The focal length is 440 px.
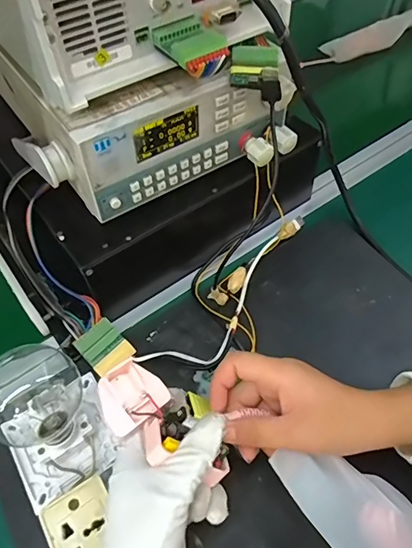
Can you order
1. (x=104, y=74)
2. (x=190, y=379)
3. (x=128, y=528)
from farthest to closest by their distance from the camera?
1. (x=190, y=379)
2. (x=104, y=74)
3. (x=128, y=528)

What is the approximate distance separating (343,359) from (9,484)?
12.49 inches

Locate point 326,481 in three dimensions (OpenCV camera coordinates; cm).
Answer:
(8.8, 15.2, 32.1)

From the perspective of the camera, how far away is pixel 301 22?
3.473ft

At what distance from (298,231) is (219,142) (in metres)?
0.17

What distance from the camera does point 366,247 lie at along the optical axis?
502 mm

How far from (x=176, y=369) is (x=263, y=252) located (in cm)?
16.4

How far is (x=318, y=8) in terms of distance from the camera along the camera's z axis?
3.362 feet

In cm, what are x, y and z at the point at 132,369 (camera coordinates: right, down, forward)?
(-5.5, 7.1, 32.6)

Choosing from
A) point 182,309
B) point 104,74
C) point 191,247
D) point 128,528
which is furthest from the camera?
point 191,247

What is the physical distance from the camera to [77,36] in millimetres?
305

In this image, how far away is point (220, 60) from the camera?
1.087 feet

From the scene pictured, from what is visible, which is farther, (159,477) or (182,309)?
(182,309)

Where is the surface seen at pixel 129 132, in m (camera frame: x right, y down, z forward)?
(-0.060, -0.111, 0.341)

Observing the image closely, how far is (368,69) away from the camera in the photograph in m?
0.87

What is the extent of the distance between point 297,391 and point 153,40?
28.8 centimetres

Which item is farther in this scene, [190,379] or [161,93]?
[190,379]

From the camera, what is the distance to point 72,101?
311mm

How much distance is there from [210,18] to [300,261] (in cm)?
26.4

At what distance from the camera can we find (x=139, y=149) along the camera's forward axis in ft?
1.18

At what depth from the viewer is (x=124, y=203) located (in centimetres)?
38.6

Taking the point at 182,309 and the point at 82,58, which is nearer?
the point at 82,58

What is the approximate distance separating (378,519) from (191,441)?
0.15m
